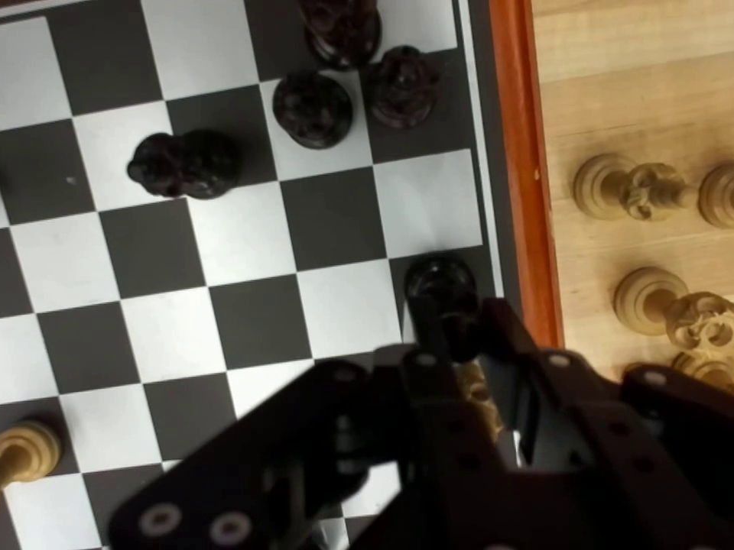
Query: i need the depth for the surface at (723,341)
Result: The camera is 0.203 metres from the surface at (723,341).
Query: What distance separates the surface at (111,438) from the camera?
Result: Roughly 0.260 metres.
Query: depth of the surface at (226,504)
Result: The depth is 0.084 metres.
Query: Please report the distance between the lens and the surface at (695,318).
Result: 0.203 metres.
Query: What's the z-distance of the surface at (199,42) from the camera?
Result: Its depth is about 0.222 metres.
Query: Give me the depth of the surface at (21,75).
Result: Roughly 0.227 metres.
